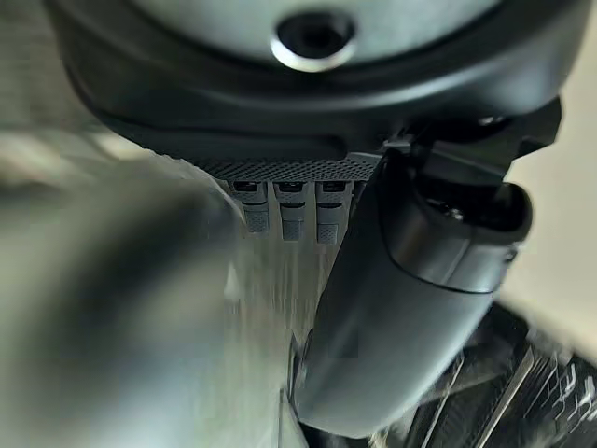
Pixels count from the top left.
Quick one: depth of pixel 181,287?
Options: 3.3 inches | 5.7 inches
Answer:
5.7 inches
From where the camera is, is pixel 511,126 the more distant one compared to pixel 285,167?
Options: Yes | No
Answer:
No
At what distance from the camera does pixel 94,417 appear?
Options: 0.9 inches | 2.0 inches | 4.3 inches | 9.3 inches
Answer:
4.3 inches
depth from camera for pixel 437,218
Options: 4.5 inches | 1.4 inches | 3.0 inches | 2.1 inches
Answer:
2.1 inches
